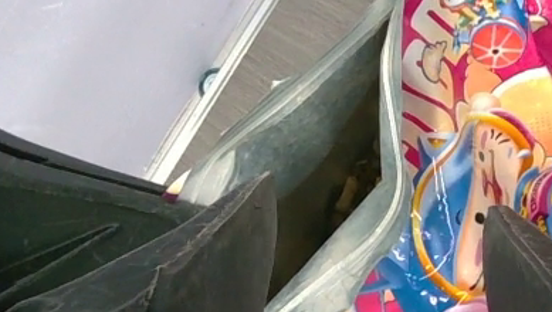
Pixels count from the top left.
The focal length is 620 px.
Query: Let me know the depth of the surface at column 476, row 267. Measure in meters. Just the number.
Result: 0.243
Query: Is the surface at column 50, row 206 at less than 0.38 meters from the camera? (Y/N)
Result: Y
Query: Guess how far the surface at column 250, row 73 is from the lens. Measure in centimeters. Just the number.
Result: 61.8
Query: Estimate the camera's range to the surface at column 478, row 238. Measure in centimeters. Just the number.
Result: 24.1
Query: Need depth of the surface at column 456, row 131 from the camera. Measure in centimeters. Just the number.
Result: 22.9
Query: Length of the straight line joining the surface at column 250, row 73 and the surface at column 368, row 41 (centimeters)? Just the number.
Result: 41.2
